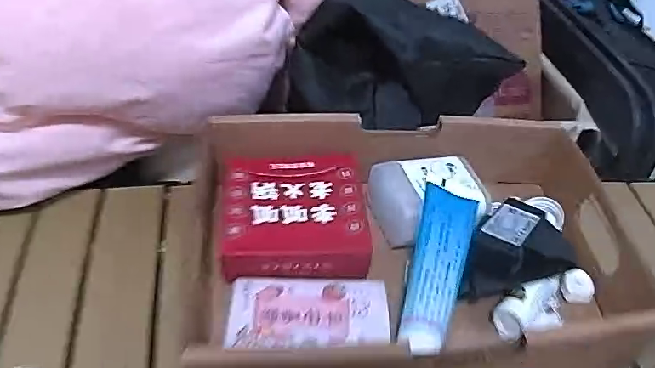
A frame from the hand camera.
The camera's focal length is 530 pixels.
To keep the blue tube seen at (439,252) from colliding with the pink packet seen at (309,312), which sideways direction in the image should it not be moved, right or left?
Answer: left
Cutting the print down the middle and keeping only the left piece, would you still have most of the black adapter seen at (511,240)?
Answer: no
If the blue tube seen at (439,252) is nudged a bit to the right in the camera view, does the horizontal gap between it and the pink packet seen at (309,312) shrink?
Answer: no
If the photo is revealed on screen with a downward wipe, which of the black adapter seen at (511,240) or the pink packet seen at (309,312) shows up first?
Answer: the black adapter
